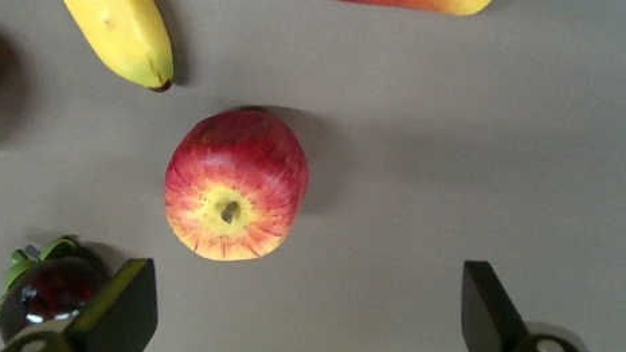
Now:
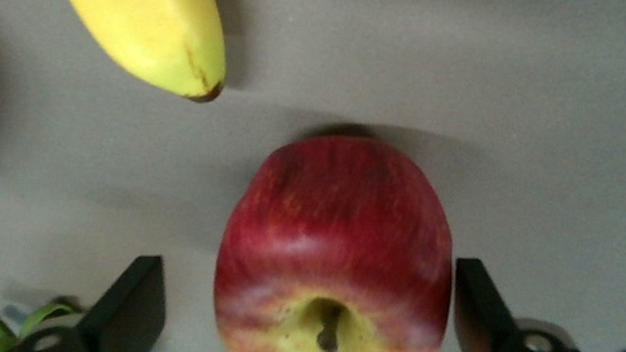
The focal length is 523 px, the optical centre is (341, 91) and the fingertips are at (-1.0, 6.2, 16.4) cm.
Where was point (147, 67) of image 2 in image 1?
[126, 71]
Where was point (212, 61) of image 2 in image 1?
[164, 66]
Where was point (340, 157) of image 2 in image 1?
[239, 120]
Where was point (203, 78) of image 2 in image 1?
[159, 76]
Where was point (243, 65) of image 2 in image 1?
[186, 71]
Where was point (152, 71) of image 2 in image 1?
[129, 73]
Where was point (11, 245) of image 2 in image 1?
[32, 199]
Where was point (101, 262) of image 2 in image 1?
[94, 208]
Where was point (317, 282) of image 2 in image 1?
[218, 177]
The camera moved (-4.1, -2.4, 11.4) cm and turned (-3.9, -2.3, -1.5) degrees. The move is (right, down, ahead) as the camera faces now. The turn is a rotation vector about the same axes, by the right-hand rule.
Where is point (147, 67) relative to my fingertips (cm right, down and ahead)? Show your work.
In image 1: (126, 71)
Lens distortion: small
Without the rotation = (126, 71) rotated by (3.9, 2.3, 1.5) degrees = (150, 30)
Shift in y = 30 − 67 = -37 px
Pixels from centre = 30 − 91 = -61 px
Depth = (focal length × move down − pixels from centre × move ahead) / shift = (523 × (-2.4) − (-61) × 11.4) / (-37) = (-1255.2 − (-695.4)) / (-37) = -559.8 / (-37) = 15.1 cm
Right of the camera = (x − centre x) × depth / focal length = (147 − 341) × 15.1 / 523 = -5.6 cm
Down from the camera = (y − centre y) × depth / focal length = (67 − 91) × 15.1 / 523 = -0.7 cm
From the fingertips = (right, down, depth) − fingertips = (-5.6, -0.7, 15.1) − (-1.0, 6.2, 16.4) = (-4.6, -6.9, -1.3) cm
Between the fingers? no
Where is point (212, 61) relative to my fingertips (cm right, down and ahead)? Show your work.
In image 1: (164, 66)
Lens distortion: small
Without the rotation = (164, 66) rotated by (3.9, 2.3, 1.5) degrees = (187, 26)
Shift in y = 26 − 61 = -35 px
Pixels from centre = 26 − 91 = -65 px
Depth = (focal length × move down − pixels from centre × move ahead) / shift = (523 × (-2.4) − (-65) × 11.4) / (-35) = (-1255.2 − (-741)) / (-35) = -514.2 / (-35) = 14.7 cm
Right of the camera = (x − centre x) × depth / focal length = (212 − 341) × 14.7 / 523 = -3.6 cm
Down from the camera = (y − centre y) × depth / focal length = (61 − 91) × 14.7 / 523 = -0.8 cm
From the fingertips = (right, down, depth) − fingertips = (-3.6, -0.8, 14.7) − (-1.0, 6.2, 16.4) = (-2.6, -7.0, -1.7) cm
Between the fingers? no
